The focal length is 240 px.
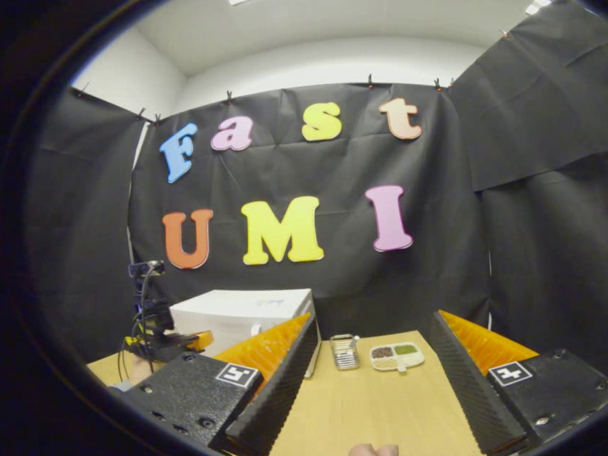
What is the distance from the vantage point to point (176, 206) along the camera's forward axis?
1.10 m

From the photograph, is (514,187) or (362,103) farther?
(362,103)

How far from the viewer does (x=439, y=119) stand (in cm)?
89.6

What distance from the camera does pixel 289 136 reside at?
41.54 inches

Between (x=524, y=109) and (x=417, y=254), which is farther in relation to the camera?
(x=417, y=254)

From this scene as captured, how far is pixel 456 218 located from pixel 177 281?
1377 mm

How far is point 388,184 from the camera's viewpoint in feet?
3.11

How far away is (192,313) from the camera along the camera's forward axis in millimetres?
626

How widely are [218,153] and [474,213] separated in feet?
4.30

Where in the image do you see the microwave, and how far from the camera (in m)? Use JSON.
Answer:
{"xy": [239, 315], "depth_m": 0.590}

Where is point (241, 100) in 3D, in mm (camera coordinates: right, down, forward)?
(-418, -813, 1139)

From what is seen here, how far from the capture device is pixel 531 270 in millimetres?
521

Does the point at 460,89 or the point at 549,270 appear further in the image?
the point at 460,89

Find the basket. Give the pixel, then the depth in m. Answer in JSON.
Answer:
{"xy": [344, 351], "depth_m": 0.609}

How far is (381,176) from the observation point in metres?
0.96

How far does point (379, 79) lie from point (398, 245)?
107.0 centimetres

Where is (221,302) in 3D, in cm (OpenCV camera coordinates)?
(-29.8, 28.3, 74.0)

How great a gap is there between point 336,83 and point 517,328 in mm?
1618

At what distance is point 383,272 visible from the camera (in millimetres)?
917
